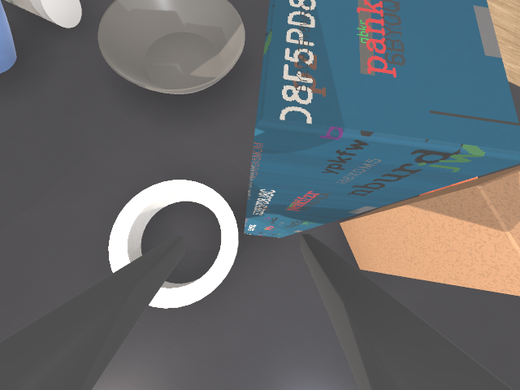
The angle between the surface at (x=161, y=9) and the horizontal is 51°.
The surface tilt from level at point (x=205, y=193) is 0°.
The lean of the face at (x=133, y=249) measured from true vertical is 0°.
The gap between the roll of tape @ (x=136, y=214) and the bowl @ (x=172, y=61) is 8.2 centimeters.
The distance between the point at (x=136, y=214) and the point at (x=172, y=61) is 18.2 centimeters.
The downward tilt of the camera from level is 75°.
